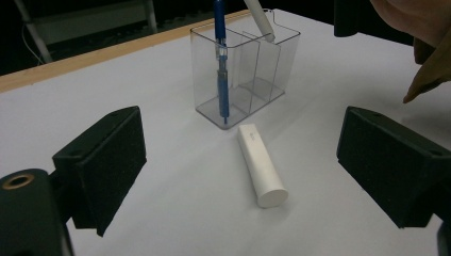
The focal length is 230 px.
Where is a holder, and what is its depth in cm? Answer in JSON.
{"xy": [261, 59], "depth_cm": 24.6}
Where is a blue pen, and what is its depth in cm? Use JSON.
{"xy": [219, 20], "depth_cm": 24.7}
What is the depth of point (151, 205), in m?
0.201
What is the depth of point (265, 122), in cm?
29.0
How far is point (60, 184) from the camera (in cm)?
6.1
